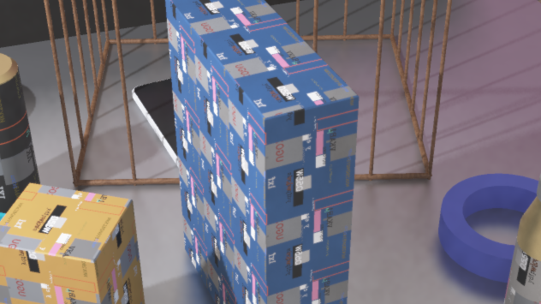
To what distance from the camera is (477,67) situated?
1.00m

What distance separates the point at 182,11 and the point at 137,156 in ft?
0.93

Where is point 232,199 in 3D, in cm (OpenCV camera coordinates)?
(-2.4, 3.0, 60.3)

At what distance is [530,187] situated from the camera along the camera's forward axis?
0.79m

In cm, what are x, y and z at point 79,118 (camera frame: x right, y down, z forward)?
(-17.2, -3.0, 85.3)

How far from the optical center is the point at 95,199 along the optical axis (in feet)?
2.02

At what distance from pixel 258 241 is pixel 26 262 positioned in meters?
0.14

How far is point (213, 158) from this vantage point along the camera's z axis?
621mm

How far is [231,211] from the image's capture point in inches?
24.08

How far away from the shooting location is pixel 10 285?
59.7cm

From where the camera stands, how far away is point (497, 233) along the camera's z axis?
779 millimetres

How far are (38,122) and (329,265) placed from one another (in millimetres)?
429

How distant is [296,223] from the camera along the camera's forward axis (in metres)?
0.56

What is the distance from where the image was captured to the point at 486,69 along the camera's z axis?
0.99m

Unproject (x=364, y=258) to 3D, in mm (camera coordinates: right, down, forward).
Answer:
(75, 85, 755)

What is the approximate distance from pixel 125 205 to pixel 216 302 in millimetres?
138
